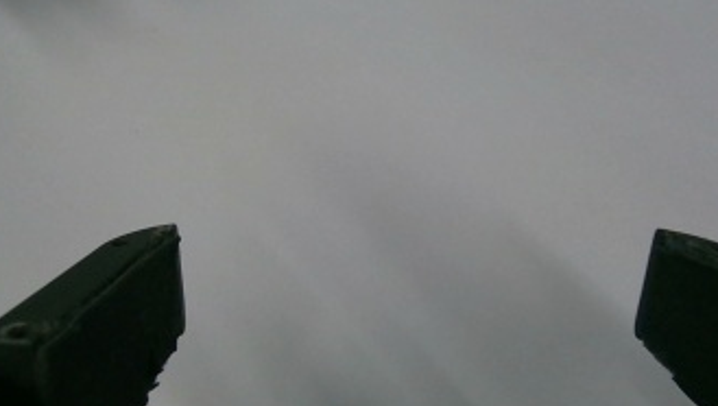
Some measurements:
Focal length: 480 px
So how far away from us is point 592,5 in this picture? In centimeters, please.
Approximately 25.6 cm.
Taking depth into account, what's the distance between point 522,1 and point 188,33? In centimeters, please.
Approximately 17.9 cm.
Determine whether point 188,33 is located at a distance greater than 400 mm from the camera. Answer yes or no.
No.
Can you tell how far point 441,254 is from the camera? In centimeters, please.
Approximately 16.6 cm.
